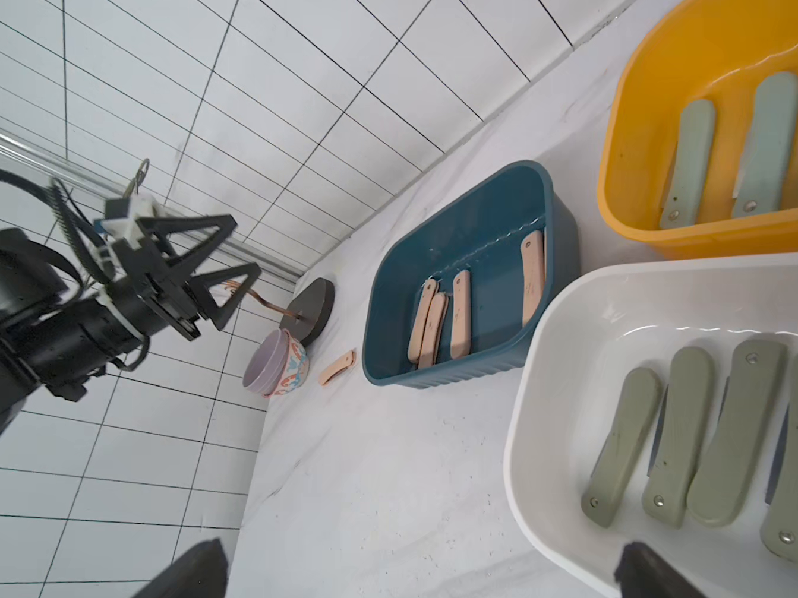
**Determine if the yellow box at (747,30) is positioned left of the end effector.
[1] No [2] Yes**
[1]

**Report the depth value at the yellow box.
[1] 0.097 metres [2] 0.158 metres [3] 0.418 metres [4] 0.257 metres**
[4]

